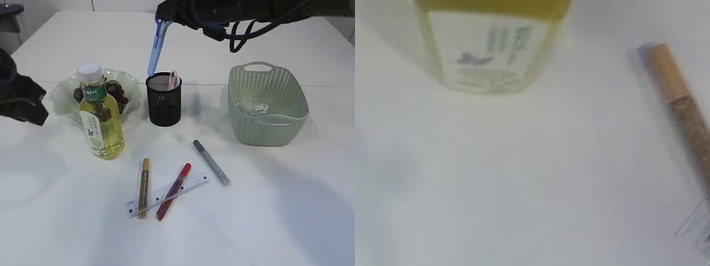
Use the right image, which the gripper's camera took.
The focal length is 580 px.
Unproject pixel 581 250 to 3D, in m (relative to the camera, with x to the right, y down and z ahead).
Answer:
(0.026, 0.063, 0.311)

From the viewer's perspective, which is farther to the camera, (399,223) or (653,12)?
(653,12)

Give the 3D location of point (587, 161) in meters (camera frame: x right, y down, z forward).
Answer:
(0.030, 0.016, 0.319)

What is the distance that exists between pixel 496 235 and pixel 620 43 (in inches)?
4.99

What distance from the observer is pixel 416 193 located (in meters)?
0.307

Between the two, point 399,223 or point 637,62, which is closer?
point 399,223

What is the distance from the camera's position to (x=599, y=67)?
328mm

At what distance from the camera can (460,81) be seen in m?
0.294

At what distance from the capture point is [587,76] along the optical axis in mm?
326

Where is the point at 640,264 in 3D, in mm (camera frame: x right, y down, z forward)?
(58, 70, 313)

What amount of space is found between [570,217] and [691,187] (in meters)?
0.069

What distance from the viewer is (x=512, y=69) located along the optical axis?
0.866 feet

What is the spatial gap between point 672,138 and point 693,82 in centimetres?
3.4

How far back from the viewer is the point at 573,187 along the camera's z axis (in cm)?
31.6

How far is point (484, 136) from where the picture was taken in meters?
0.316

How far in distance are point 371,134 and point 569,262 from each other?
12.6 centimetres

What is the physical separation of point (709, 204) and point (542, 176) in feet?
0.304

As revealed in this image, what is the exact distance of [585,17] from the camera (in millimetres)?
332

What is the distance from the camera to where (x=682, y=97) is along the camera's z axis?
31.8cm
